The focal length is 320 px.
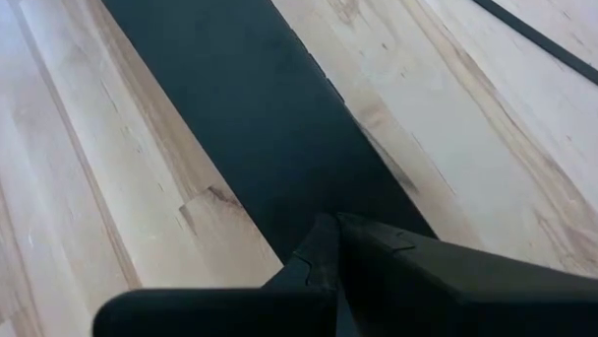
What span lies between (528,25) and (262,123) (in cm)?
13.6

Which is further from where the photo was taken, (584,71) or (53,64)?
(53,64)

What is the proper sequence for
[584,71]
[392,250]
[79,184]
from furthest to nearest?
[79,184] → [584,71] → [392,250]

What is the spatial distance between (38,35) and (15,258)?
160 millimetres

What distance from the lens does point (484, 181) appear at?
148mm

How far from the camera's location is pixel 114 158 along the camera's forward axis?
208 mm

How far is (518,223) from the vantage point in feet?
0.469

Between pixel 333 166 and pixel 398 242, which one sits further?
pixel 333 166

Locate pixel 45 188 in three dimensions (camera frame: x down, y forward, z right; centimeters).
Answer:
(1.4, 22.1, -17.4)

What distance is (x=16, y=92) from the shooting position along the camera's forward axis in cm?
23.7

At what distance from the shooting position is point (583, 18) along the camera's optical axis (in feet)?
0.469

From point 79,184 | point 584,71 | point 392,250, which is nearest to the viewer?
point 392,250

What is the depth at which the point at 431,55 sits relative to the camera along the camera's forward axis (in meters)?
0.160

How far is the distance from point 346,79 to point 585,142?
0.114 m

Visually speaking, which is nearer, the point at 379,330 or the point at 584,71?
the point at 379,330

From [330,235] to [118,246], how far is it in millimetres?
173

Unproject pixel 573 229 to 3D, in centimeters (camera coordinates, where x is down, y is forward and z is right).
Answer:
(2.7, 13.7, 12.2)

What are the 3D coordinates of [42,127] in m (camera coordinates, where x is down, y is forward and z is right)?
(-0.029, 0.227, -0.181)

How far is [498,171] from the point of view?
14.7 cm

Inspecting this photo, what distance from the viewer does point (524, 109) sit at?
146 millimetres

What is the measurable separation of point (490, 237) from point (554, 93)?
0.240ft

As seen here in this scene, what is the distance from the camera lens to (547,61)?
0.145m

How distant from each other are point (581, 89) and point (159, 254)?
0.235 meters
